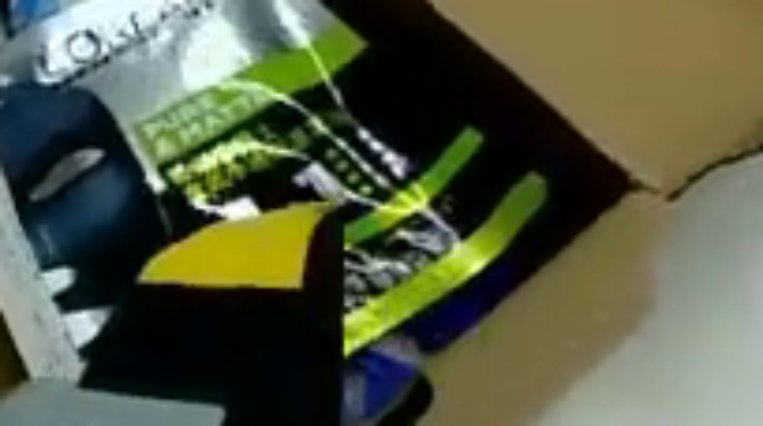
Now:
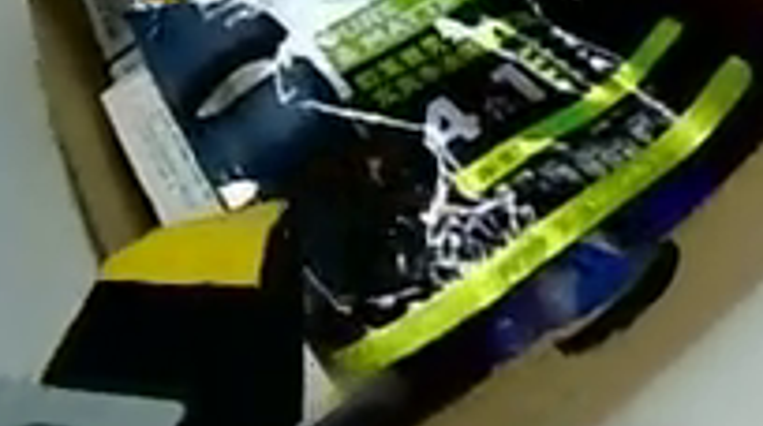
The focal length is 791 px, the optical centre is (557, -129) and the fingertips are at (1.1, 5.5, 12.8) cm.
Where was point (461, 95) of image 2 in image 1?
[264, 196]
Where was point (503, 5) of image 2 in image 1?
[315, 103]
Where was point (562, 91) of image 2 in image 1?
[358, 200]
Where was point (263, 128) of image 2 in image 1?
[86, 216]
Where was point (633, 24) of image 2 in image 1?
[438, 132]
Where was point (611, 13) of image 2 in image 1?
[418, 118]
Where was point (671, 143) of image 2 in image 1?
[455, 263]
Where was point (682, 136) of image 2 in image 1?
[465, 258]
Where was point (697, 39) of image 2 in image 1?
[497, 152]
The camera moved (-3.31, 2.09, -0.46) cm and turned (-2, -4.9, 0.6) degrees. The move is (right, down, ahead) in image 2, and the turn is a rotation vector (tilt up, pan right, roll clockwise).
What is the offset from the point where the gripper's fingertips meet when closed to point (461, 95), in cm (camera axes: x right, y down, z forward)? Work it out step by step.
In image 1: (264, 196)
Lens distortion: too large to triangulate
Depth by eye ≈ 19.0 cm
Right of the camera ≈ -2.4 cm
Down from the camera ≈ 5.6 cm
From the fingertips = (right, down, depth) - fingertips = (-2.4, 5.6, 19.0) - (1.1, 5.5, 12.8) = (-3.5, 0.1, 6.2) cm
Would the fingertips close on that exact spot? no
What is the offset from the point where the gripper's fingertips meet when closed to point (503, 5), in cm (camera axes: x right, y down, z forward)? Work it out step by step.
In image 1: (315, 103)
Lens distortion: too large to triangulate
Depth by eye ≈ 21.7 cm
Right of the camera = (x - centre x) × depth / focal length = (503 - 557) × 21.7 / 791 = -1.5 cm
Down from the camera = (y - centre y) × depth / focal length = (5 - (-129)) × 21.7 / 791 = 3.7 cm
From the fingertips = (right, down, depth) - fingertips = (-1.5, 3.7, 21.7) - (1.1, 5.5, 12.8) = (-2.6, -1.8, 8.9) cm
Would the fingertips close on that exact spot? no
